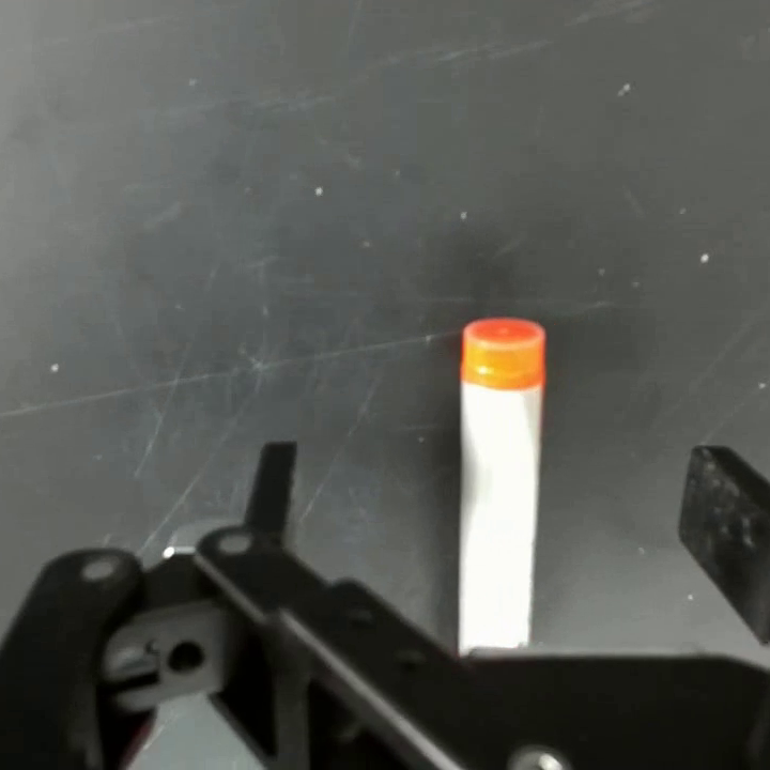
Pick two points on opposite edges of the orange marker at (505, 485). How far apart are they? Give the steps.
True size ≈ 1.6 cm
Endpoints: (461, 484), (538, 487)
Apparent size = √((538 − 461)² + (487 − 484)²) = 77 px
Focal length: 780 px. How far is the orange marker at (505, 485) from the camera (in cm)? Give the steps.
Depth = focal length × true size ÷ apparent size = 780 × 1.6 ÷ 77 = 16.2 cm
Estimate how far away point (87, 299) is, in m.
0.157
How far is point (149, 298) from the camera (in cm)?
15.8
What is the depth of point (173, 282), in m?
0.157
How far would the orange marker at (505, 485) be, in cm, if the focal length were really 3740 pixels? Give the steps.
Depth = focal length × true size ÷ apparent size = 3740 × 1.6 ÷ 77 = 77.7 cm
